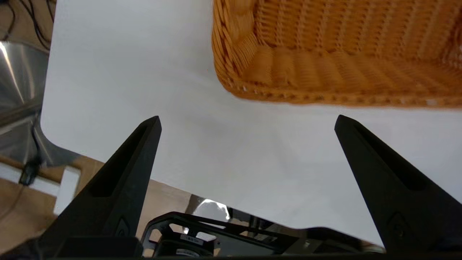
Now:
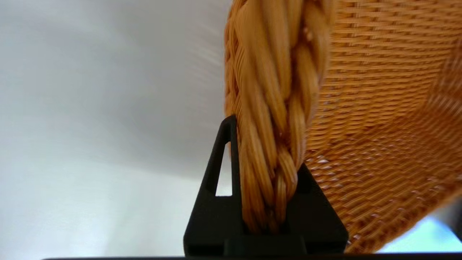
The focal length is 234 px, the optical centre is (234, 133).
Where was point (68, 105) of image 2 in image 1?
[166, 10]
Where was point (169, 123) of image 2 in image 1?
hidden
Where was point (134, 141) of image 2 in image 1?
[204, 46]
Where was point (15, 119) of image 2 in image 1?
[136, 17]
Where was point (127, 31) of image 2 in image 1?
out of view
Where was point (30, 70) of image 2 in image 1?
out of view
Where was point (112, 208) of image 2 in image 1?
[181, 112]
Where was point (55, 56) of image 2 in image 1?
out of view
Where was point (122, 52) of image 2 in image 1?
out of view
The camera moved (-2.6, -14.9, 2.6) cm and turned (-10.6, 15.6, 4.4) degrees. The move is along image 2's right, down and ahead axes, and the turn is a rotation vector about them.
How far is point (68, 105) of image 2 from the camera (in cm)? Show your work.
In image 1: (166, 10)
Lens distortion: small
Corrected for the turn = (166, 10) rotated by (10.6, -15.6, -4.4) degrees = (58, -67)
Parallax in y = -67 − 105 = -172 px
Pixels from centre = -67 − 133 = -200 px
Depth = (focal length × move down − pixels from centre × move ahead) ÷ parallax = (234 × (-14.9) − (-200) × 2.6) ÷ (-172) = (-3486.6 − (-520)) ÷ (-172) = -2966.6 ÷ (-172) = 17.2 cm
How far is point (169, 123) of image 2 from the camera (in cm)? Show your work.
In image 1: hidden, so can't triangulate
Estimated depth ≈ 20.4 cm
